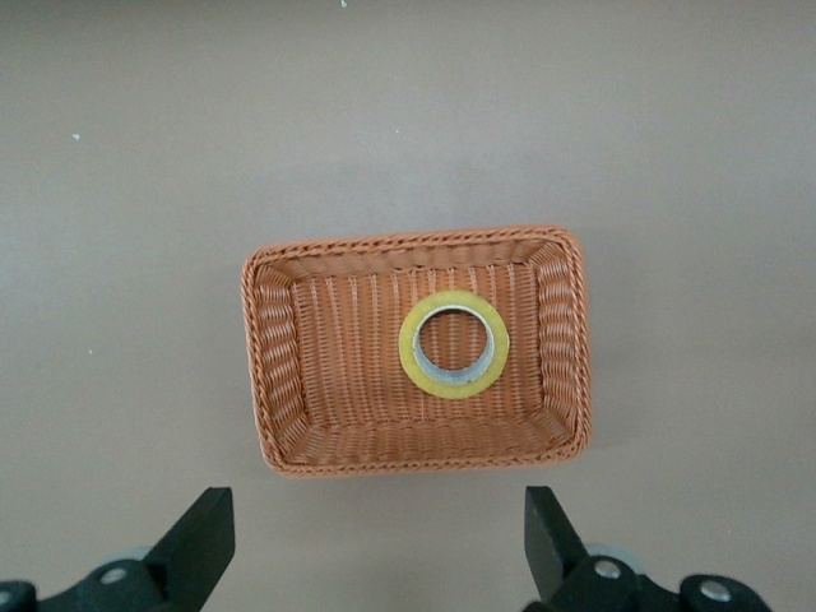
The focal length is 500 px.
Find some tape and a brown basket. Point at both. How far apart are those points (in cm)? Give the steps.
Tape: pixel (437, 381), depth: about 50.4 cm
Brown basket: pixel (327, 305), depth: about 55.2 cm
Gap in the image plane: about 14.4 cm
Depth gap = 55.2 - 50.4 = 4.8 cm
Distance = sqrt(gap in the image plane^2 + depth gap^2) = sqrt(14.4^2 + 4.8^2) = 15.2 cm
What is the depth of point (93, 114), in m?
0.541
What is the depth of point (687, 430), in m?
0.557
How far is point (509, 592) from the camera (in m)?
0.575
